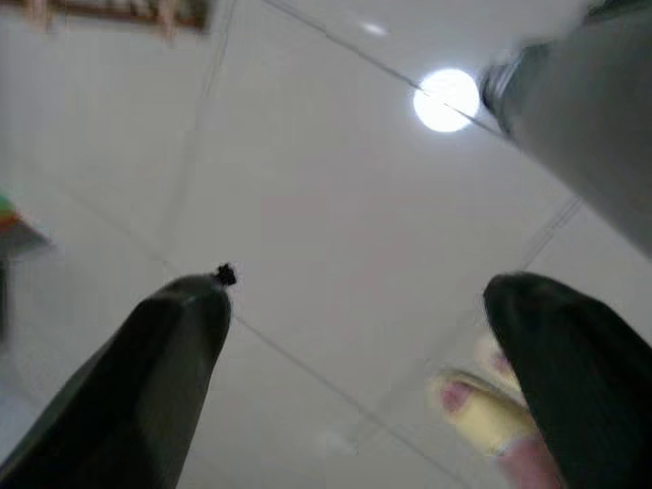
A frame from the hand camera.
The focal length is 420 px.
How far is the point at <179, 163> from where the picture was taken in cm? Number only.

82.5

Is the point at <557, 235> at a shallower depth than the point at <330, 359>? (yes/no)

Yes.

Estimate depth: the point at <319, 63>. [cm] Number only.

64.5

Identify whichever of the point at <197, 109> and the point at <330, 420> lies farther from the camera.

point at <330, 420>

Give me the depth of the point at <376, 446>. [cm] Number only.

89.2

what's the real distance the point at <330, 359> to the point at <557, 235>
[cm] Number only.

48.9

